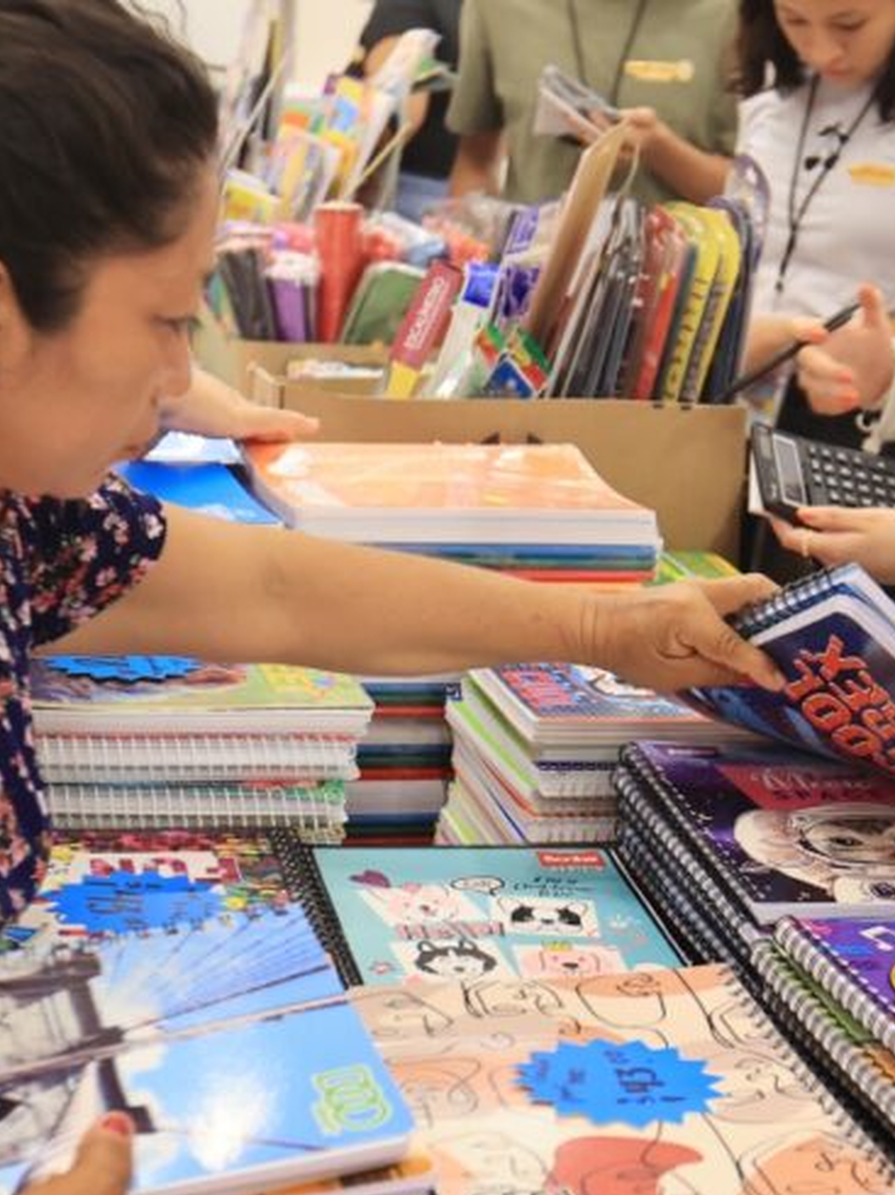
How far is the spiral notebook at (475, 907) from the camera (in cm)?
150.8
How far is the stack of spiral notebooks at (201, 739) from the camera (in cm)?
162.3
